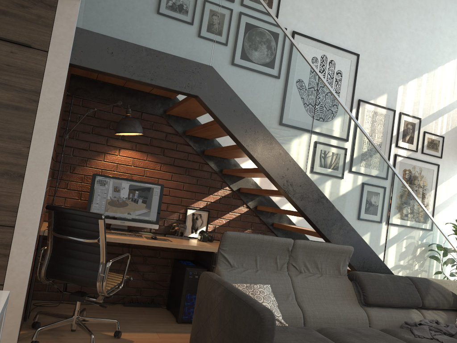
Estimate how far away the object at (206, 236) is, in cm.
426.8
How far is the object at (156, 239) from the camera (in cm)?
382.4
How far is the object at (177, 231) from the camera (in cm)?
418.4
